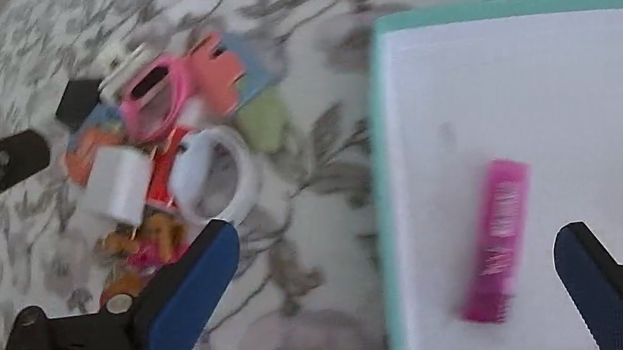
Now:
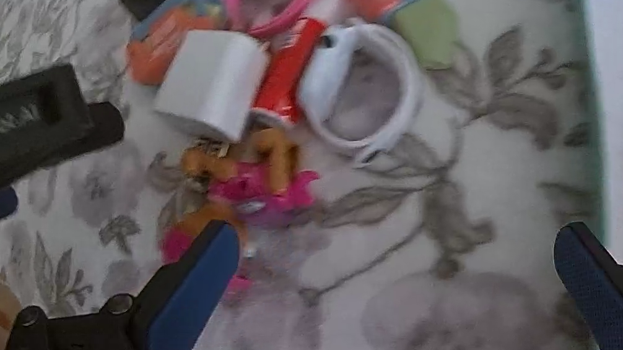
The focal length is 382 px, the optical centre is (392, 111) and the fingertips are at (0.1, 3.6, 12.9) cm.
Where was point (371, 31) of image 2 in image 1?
[216, 133]
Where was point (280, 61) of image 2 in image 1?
[160, 164]
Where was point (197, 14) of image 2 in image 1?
[105, 131]
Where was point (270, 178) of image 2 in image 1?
[159, 250]
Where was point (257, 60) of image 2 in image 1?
[145, 164]
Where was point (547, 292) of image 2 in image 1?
[373, 324]
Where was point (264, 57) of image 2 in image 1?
[151, 161]
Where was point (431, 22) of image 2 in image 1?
[263, 115]
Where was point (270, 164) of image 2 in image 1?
[159, 241]
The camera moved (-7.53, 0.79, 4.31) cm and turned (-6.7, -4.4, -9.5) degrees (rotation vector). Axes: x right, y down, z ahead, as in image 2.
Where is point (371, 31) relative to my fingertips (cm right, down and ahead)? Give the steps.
Same point in image 1: (216, 133)
Lens distortion: too large to triangulate
Estimated depth ≈ 16.8 cm
Right of the camera = (x - centre x) × depth / focal length = (371 - 392) × 16.8 / 382 = -0.9 cm
Down from the camera = (y - centre y) × depth / focal length = (31 - 111) × 16.8 / 382 = -3.5 cm
From the fingertips = (right, down, depth) - fingertips = (-0.9, -3.5, 16.8) - (0.1, 3.6, 12.9) = (-1.0, -7.1, 3.9) cm
Between the fingers? no
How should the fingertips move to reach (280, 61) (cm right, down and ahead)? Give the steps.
Same point in image 1: (160, 164)
Lens distortion: too large to triangulate
Estimated depth ≈ 16.7 cm
Right of the camera ≈ -5.1 cm
Down from the camera ≈ -2.3 cm
From the fingertips = (right, down, depth) - fingertips = (-5.1, -2.3, 16.7) - (0.1, 3.6, 12.9) = (-5.2, -5.9, 3.8) cm
Between the fingers? no
